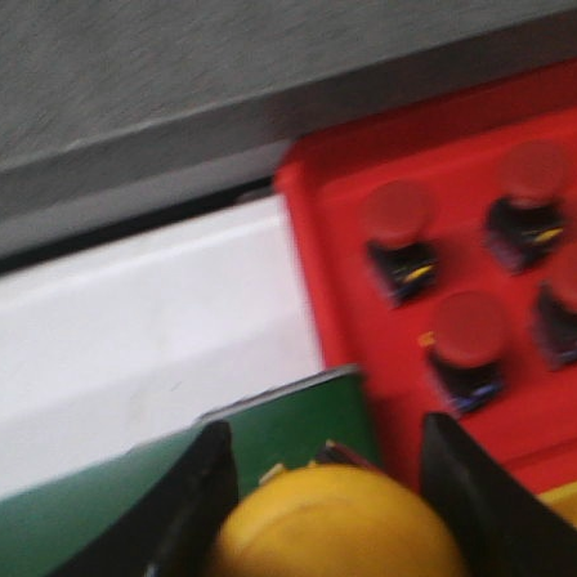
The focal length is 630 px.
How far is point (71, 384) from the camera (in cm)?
39.5
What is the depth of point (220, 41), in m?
0.39
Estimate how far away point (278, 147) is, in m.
0.41
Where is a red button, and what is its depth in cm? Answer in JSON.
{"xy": [470, 325], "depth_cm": 29.4}
